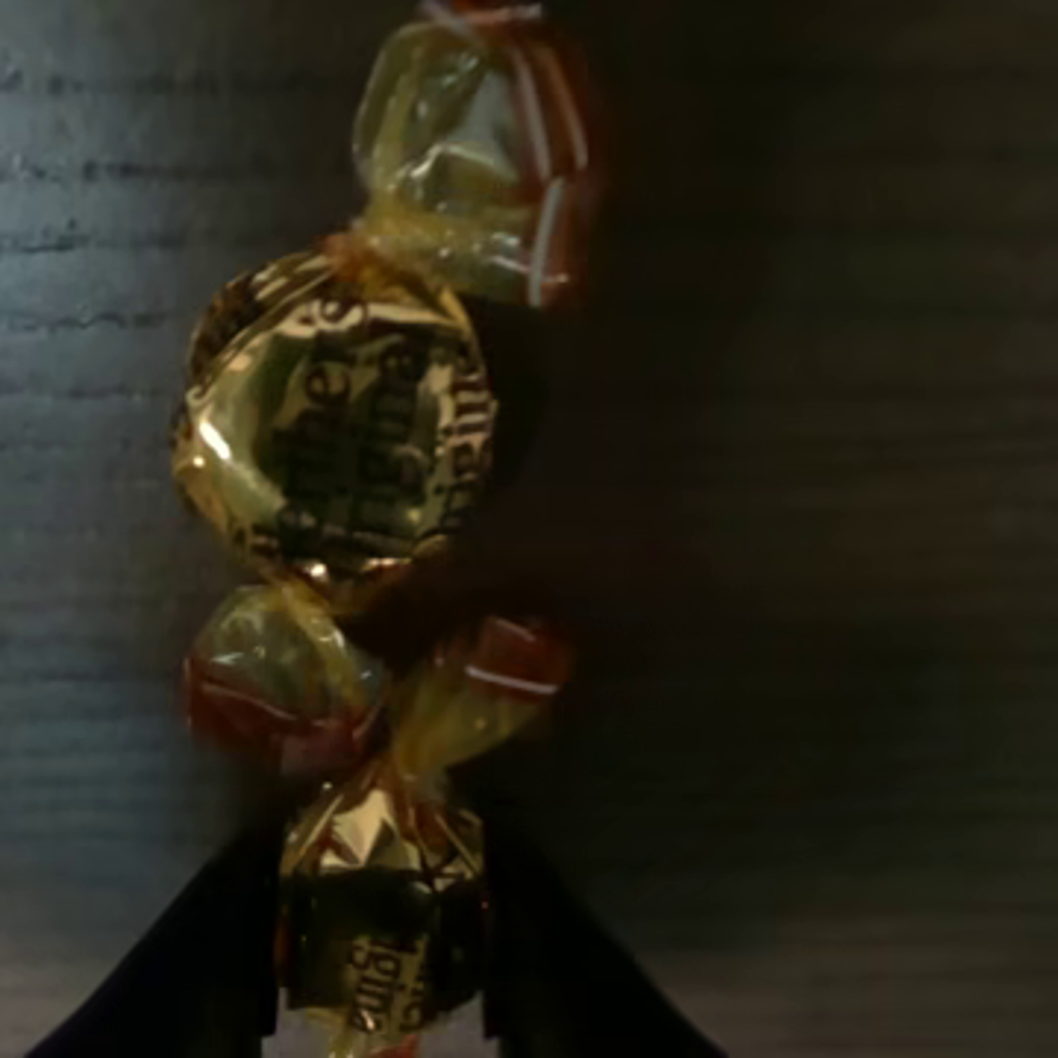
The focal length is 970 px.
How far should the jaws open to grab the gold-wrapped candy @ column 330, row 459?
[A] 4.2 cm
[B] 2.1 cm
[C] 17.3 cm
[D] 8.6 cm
B
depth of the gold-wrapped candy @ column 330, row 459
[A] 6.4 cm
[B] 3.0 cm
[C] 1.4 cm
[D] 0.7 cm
A
